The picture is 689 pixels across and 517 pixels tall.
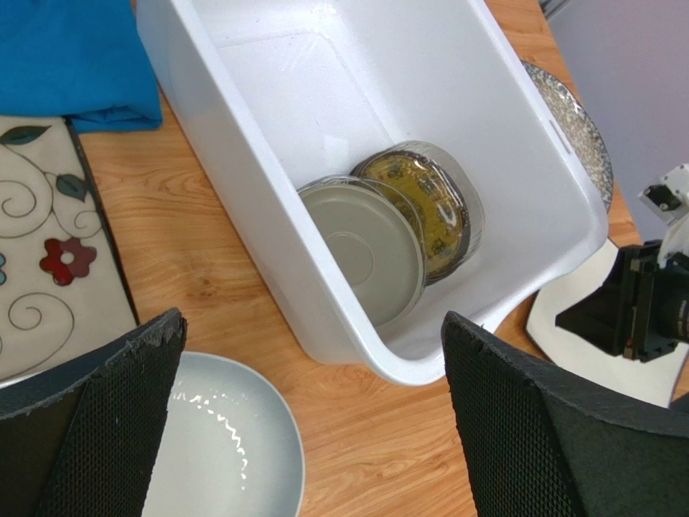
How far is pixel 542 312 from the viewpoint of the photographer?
597 millimetres

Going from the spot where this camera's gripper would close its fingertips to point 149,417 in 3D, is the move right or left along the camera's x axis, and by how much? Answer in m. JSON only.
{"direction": "left", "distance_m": 0.039}

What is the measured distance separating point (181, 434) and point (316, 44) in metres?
0.448

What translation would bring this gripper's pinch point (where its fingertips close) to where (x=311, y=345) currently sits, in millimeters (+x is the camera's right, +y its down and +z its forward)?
(-17, 52, 238)

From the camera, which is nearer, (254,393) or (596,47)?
(254,393)

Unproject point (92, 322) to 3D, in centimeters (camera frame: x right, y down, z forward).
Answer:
(-19.1, 4.8, 33.9)

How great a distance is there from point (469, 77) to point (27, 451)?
531 millimetres

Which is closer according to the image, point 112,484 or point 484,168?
point 112,484

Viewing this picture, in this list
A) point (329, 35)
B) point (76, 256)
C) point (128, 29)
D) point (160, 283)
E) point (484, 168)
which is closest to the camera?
point (76, 256)

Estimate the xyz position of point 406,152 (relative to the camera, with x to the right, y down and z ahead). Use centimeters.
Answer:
(6.6, -11.5, 51.3)

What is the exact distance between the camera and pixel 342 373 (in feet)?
1.437

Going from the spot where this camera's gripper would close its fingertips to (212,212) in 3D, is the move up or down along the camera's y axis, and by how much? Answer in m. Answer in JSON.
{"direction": "up", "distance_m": 0.063}

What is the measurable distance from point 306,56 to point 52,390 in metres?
0.524

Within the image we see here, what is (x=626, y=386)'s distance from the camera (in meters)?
0.631

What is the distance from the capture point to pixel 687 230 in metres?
0.393

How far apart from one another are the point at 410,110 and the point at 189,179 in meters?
0.289

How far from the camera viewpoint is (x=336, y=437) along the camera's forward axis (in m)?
0.415

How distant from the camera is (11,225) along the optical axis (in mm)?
334

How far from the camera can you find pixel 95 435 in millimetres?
86

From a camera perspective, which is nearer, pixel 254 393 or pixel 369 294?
pixel 254 393

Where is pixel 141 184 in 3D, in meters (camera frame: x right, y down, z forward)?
(-0.179, -0.065, 0.399)

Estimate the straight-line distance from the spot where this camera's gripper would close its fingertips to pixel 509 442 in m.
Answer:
0.069

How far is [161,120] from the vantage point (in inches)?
16.42

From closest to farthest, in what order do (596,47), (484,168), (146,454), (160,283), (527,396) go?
(527,396), (146,454), (160,283), (484,168), (596,47)

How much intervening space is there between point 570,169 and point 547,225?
0.187 feet

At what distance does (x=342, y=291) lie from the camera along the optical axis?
29.2cm

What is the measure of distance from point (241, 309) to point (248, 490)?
0.482 ft
